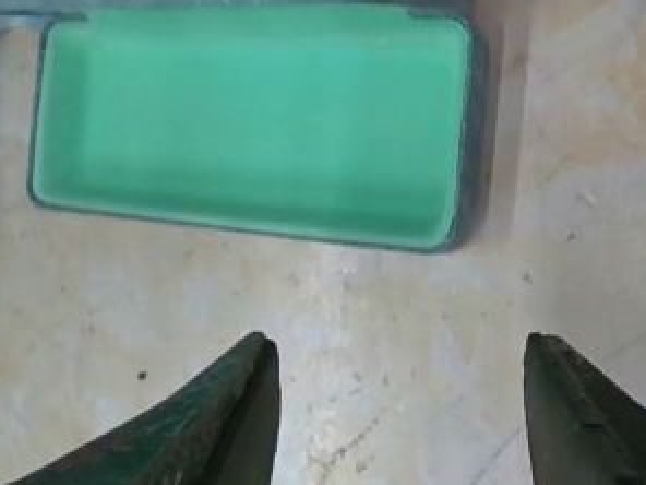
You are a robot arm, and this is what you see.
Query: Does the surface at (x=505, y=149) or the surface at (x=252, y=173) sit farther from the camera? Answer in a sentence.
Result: Comparing the surface at (x=252, y=173) and the surface at (x=505, y=149), the more distant object is the surface at (x=252, y=173).
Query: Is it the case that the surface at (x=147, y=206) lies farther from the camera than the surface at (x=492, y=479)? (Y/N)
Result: Y
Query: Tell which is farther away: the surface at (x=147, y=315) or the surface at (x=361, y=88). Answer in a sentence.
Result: Comparing the surface at (x=147, y=315) with the surface at (x=361, y=88), the object at greater depth is the surface at (x=147, y=315).
